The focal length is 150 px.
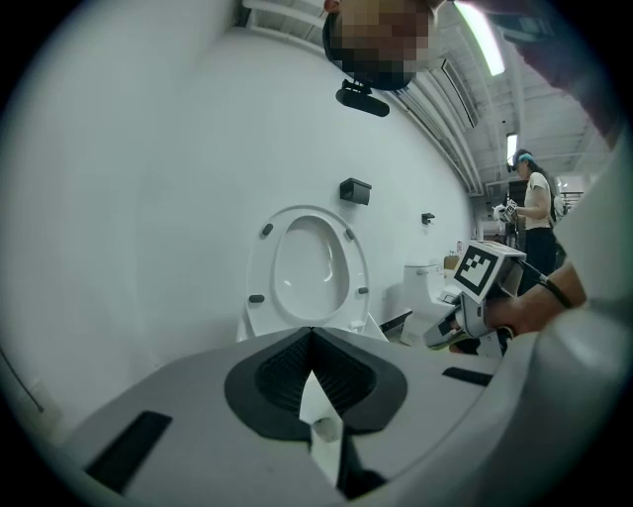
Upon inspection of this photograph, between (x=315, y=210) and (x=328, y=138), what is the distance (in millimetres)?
707

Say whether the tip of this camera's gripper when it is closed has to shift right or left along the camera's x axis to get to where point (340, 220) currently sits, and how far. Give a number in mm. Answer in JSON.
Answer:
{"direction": "right", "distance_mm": 76}

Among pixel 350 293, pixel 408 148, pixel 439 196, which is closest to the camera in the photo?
pixel 350 293

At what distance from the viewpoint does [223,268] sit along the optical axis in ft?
1.958

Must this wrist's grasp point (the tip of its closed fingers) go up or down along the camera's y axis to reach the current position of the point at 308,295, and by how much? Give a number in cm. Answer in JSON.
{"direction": "down", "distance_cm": 6.5}

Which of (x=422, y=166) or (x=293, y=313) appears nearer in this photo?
(x=293, y=313)

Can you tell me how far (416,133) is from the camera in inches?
55.61

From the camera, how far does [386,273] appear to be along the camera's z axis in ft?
3.543

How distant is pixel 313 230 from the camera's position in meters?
0.466

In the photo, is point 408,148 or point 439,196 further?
point 439,196

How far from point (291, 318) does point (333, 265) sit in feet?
0.665

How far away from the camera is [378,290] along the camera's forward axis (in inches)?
41.21

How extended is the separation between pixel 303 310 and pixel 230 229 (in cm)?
48.3

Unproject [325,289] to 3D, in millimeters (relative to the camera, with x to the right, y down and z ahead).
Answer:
(32, 107, 443)

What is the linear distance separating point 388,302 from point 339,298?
2.919 ft

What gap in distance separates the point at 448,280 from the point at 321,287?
1.551m

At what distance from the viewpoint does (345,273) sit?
1.471ft

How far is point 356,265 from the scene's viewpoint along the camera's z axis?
0.466 meters

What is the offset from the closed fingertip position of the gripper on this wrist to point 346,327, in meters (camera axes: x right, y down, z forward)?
(0.087, 0.168, 0.310)

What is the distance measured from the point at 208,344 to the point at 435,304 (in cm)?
125.7

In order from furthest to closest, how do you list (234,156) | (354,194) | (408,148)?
(408,148) > (354,194) > (234,156)

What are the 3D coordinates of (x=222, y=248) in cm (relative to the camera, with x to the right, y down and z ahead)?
(-40.9, -2.7, 59.4)

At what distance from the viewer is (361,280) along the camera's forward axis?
0.458 m

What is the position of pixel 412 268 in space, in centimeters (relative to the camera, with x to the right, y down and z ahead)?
(64.6, 9.7, 88.4)

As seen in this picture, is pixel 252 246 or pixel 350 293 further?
pixel 350 293

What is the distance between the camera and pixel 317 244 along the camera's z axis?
47.0 cm

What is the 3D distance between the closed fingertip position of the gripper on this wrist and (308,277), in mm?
325
